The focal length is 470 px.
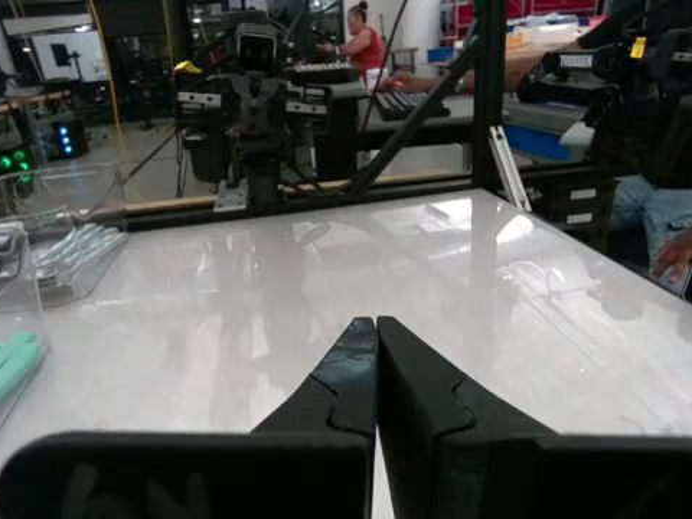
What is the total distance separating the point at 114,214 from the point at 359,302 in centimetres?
43.8

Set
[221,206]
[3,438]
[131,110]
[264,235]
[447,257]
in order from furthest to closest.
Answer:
[131,110] → [221,206] → [264,235] → [447,257] → [3,438]

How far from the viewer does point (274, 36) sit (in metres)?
0.534

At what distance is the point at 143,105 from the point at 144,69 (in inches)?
9.98

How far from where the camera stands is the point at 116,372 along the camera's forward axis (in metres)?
0.387

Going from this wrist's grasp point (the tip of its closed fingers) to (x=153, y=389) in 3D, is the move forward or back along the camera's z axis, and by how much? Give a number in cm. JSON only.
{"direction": "forward", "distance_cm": 25.3}

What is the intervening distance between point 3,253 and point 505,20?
724 mm

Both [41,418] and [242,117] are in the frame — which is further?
[242,117]

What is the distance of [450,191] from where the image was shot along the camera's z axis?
788 millimetres

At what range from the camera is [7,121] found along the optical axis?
3.262 meters

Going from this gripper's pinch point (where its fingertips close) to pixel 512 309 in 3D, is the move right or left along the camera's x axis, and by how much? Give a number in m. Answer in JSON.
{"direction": "right", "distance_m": 0.151}

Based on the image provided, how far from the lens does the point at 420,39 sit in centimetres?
376.6

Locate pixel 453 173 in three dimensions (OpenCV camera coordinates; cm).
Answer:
(18.7, -15.0, 82.6)

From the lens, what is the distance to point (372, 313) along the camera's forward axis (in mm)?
450

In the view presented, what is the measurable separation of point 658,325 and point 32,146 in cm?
404.6

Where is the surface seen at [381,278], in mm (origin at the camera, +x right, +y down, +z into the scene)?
(38, 22, 517)

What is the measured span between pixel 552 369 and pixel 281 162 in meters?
0.512

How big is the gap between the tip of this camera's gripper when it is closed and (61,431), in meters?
0.318

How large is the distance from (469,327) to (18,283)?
487 millimetres

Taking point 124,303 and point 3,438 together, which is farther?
point 124,303

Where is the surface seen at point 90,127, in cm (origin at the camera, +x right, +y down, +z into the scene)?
(-204.5, -105.3, 363.8)

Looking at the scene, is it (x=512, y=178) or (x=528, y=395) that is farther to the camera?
(x=512, y=178)

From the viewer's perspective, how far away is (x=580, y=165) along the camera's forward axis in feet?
2.692

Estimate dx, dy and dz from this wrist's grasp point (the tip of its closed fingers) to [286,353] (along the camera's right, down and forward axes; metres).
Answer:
(-0.058, 0.061, 0.289)

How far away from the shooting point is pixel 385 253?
0.577 metres

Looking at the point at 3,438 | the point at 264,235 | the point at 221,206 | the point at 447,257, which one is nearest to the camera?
the point at 3,438

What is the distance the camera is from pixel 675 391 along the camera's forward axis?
1.096ft
